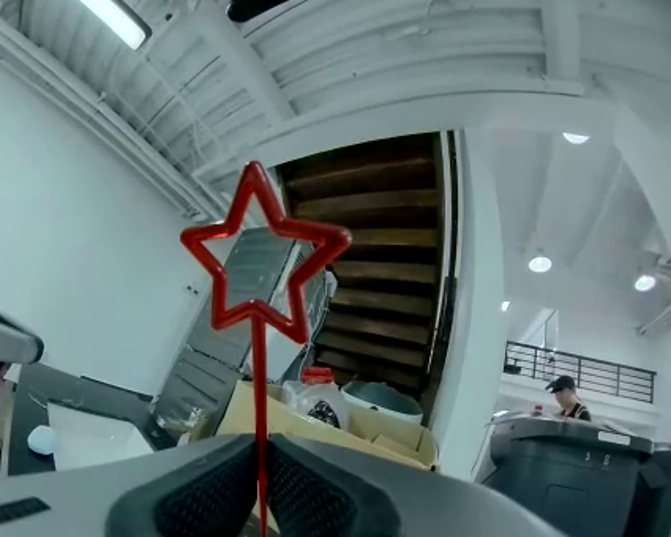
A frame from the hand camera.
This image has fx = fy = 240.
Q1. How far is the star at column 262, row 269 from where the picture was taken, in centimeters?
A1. Its depth is about 126.0cm.

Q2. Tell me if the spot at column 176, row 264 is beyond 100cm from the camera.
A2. Yes.

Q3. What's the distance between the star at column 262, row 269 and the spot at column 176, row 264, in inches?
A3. They're about 79.2in apart.

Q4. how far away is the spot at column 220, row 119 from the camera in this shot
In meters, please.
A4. Somewhere near 1.964m.

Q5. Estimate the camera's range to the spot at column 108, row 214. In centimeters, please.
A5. It's 180.1cm away.

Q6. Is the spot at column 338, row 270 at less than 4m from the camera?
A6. Yes.

